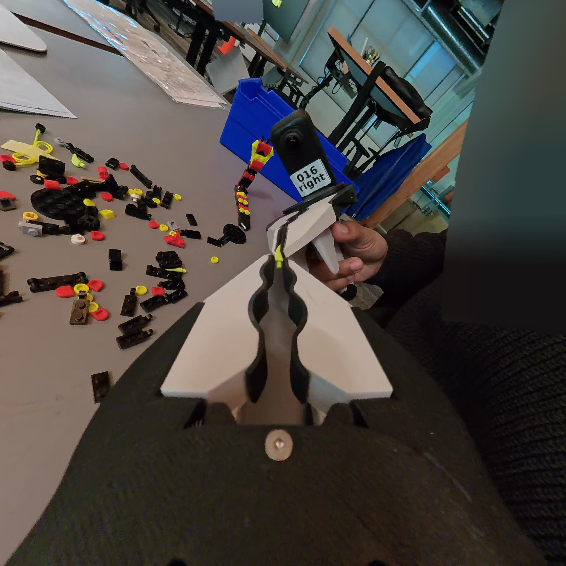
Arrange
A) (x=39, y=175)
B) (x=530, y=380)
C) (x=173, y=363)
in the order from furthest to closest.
(x=39, y=175) → (x=530, y=380) → (x=173, y=363)

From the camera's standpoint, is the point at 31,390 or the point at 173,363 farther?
the point at 31,390

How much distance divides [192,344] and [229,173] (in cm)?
39.0

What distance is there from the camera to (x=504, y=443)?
0.14 metres

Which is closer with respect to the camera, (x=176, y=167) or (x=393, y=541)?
(x=393, y=541)

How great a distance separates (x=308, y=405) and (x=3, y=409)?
199mm

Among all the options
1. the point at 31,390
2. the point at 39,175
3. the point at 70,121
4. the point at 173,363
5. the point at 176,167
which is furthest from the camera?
the point at 176,167

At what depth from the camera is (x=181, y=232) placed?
24.9 cm

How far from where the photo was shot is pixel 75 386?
135 mm

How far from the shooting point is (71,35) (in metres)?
0.36

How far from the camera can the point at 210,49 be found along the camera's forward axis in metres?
2.53

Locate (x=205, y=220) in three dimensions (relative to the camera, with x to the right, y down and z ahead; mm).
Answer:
(-95, -78, 293)

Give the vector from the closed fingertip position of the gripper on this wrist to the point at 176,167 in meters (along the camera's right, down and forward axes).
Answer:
(-0.144, -0.141, 0.167)

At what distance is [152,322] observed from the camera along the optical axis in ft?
0.60

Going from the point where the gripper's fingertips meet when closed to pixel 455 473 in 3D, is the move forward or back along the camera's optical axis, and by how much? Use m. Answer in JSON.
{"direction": "back", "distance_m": 0.103}

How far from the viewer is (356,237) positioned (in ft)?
0.78

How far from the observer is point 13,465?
10.7 cm

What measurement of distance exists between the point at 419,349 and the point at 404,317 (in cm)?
5.2

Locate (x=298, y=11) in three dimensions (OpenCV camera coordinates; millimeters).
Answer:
(283, -4962, 4342)

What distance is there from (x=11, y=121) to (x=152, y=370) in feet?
0.98

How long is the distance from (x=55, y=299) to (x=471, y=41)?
701.0 cm

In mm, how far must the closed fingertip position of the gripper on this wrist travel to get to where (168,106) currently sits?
439

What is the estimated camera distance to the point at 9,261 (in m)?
0.15

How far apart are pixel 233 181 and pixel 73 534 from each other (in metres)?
0.42

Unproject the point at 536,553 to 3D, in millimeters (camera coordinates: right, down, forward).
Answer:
(43, 46, 40)

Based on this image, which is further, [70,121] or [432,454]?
[70,121]

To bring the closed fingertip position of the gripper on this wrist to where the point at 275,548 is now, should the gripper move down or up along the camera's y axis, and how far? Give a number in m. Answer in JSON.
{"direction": "down", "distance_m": 0.057}
